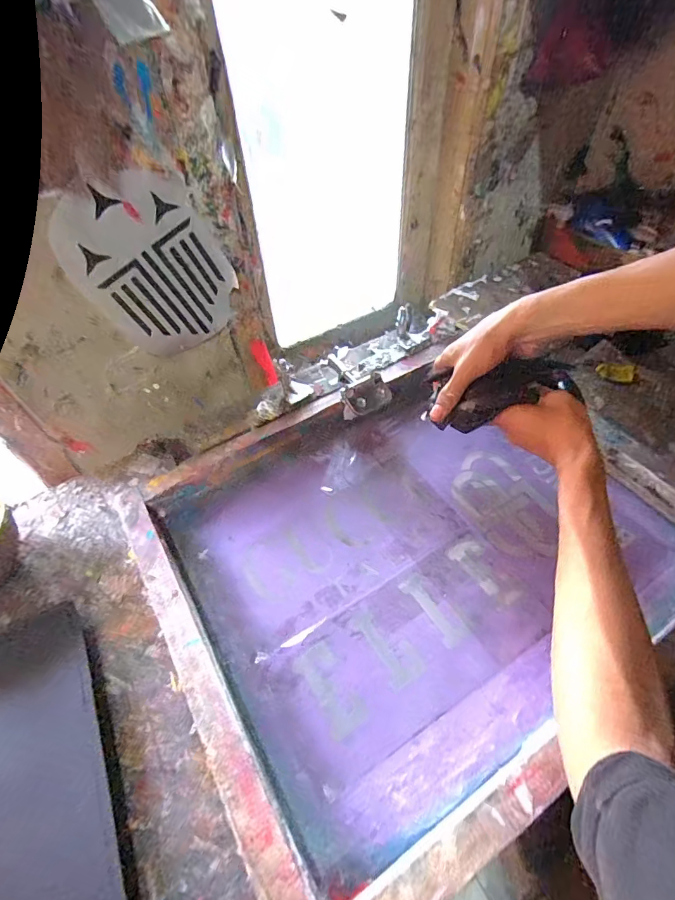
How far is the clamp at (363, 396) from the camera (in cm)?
58.2
